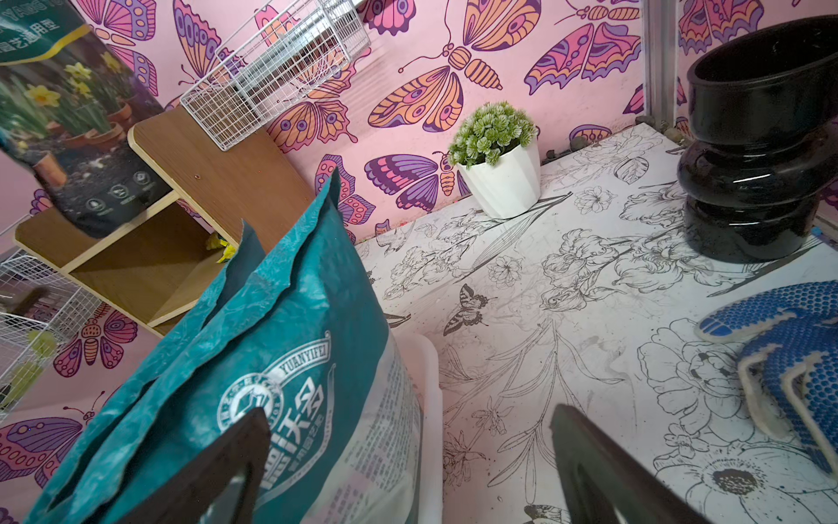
Aiming the tool tip at the black pot near (757,168) without moving forward requires 0.297 metres to the right and 0.039 metres up.
From the fingertips, the distance to the teal bag near (295,352) comes to 0.062 metres.
The fingertips would come level with the black pot near (757,168) after a forward move of 0.198 metres.
